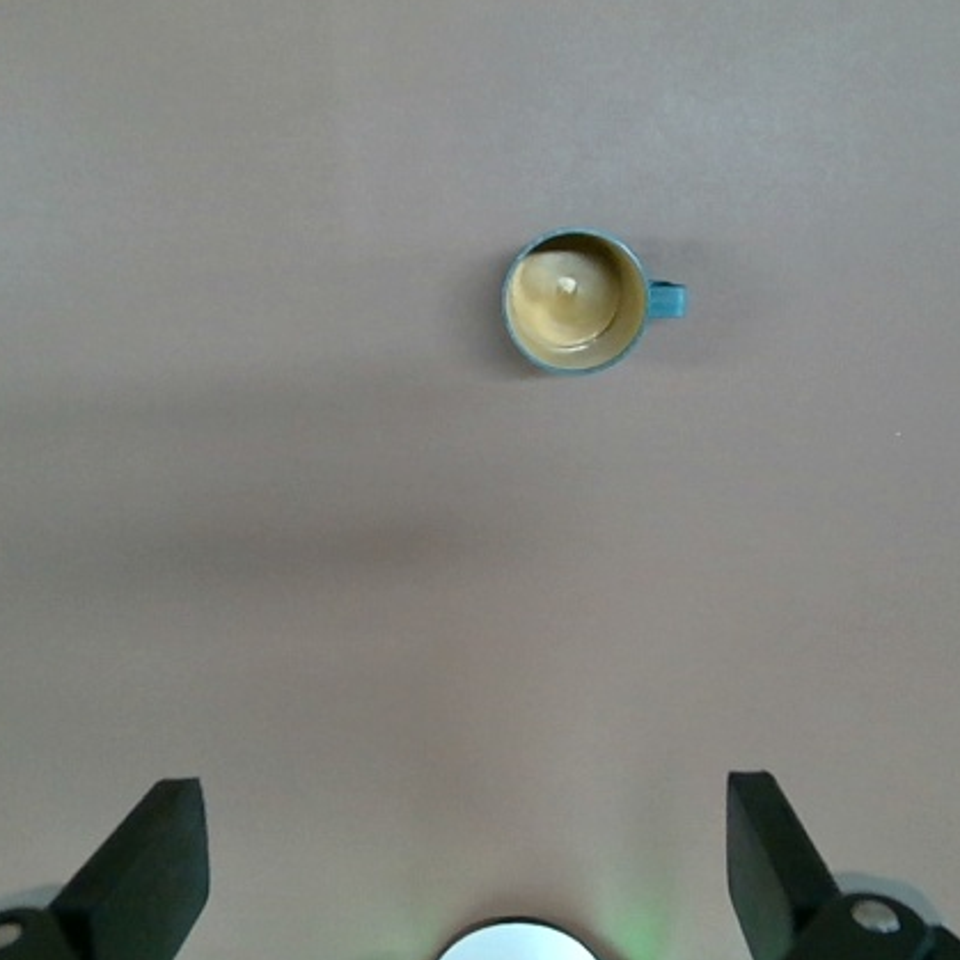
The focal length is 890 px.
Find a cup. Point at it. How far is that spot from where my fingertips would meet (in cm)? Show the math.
Where the fingertips would meet: pixel (467, 791), depth: about 16.4 cm
Cup: pixel (578, 298), depth: about 58.4 cm
Ahead = object depth - fingertip depth = 58.4 - 16.4 = 42.0 cm
Right of the fingertips: about 4.6 cm
Down from the fingertips: about -17.1 cm
Total distance = sqrt(ahead^2 + right^2 + down^2) = sqrt(42.0^2 + 4.6^2 + (-17.1)^2) = 45.6 cm
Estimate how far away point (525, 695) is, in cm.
65.9
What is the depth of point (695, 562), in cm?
63.2
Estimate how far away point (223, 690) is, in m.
0.66
